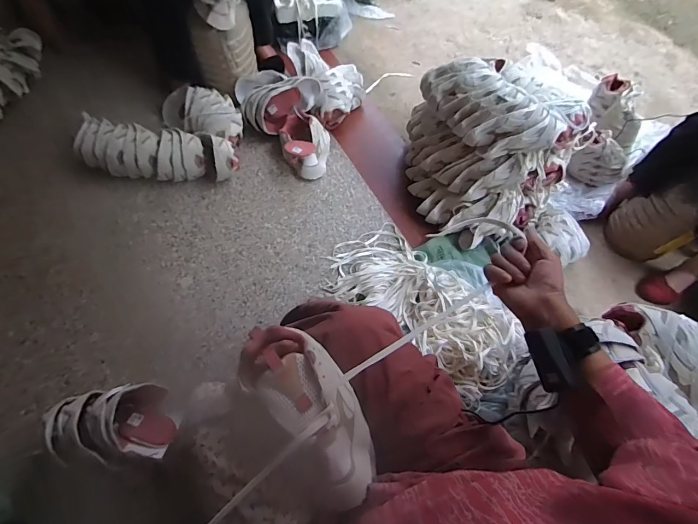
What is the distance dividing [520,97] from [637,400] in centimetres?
77.0

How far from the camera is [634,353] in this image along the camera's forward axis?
2.075ft

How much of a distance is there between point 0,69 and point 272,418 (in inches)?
63.65

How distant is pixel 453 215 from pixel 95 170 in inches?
45.19

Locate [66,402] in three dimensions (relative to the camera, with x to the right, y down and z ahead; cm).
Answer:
(-60.9, 30.2, 79.9)

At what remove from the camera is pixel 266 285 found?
1044 millimetres

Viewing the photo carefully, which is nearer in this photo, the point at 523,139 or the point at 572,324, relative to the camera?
the point at 572,324

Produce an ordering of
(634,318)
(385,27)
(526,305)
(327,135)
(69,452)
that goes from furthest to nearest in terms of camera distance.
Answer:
1. (385,27)
2. (327,135)
3. (69,452)
4. (634,318)
5. (526,305)

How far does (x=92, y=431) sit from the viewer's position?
76.8 centimetres

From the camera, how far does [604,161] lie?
1326mm

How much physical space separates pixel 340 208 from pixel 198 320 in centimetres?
53.3

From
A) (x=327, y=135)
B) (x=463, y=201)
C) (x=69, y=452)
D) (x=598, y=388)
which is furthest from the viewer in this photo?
(x=327, y=135)

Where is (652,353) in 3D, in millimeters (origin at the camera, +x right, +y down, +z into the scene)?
(530, 159, 648)

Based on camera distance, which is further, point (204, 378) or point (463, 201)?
point (463, 201)

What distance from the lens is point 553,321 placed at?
1.467 ft

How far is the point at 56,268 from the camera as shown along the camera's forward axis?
104.3 cm

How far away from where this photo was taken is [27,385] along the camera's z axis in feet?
2.978

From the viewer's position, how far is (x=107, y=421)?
2.498ft

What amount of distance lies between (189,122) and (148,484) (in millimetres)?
1017

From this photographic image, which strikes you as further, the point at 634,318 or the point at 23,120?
the point at 23,120

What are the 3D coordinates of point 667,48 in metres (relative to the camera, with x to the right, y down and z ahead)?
(1.742, -1.164, 2.026)

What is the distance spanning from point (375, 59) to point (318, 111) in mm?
484

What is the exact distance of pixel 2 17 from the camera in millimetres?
1361
